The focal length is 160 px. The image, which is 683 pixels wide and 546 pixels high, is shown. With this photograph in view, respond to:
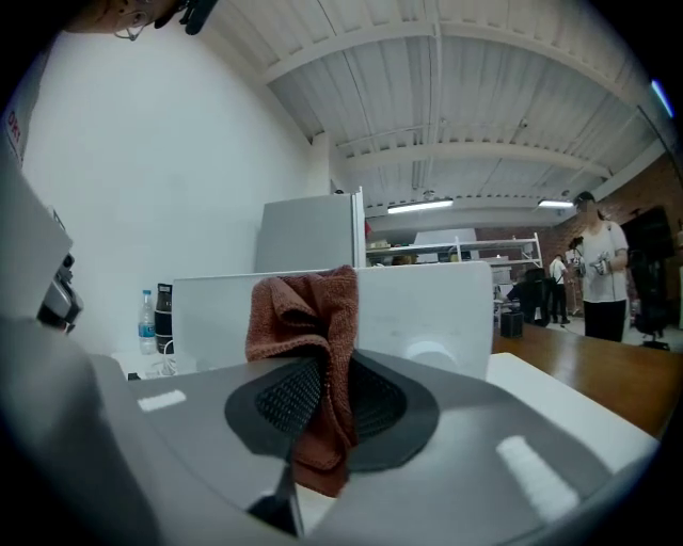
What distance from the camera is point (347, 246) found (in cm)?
73.6

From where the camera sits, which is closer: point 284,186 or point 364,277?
point 364,277

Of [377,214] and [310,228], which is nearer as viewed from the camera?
[310,228]

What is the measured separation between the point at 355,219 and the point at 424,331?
0.70 m

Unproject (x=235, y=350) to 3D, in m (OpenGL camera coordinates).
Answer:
(-0.114, -0.089, -0.148)

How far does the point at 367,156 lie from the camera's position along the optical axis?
6.700 ft

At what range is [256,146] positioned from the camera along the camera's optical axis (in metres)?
0.91

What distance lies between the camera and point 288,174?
50.10 inches

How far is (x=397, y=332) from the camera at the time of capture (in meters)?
0.10

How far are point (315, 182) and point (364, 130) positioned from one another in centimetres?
102.7

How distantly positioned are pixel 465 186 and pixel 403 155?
1.71 m

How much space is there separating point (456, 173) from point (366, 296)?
337.4 cm

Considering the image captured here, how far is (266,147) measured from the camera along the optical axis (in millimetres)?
1005

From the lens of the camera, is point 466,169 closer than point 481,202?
Yes

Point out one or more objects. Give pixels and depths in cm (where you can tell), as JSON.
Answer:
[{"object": "cloth", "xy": [310, 331]}, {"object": "microwave", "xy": [428, 308], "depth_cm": 9.5}]

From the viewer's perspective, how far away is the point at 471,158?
70.96 inches

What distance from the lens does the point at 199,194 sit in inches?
23.04

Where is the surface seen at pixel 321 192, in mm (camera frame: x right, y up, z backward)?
(-171, 758, -1494)
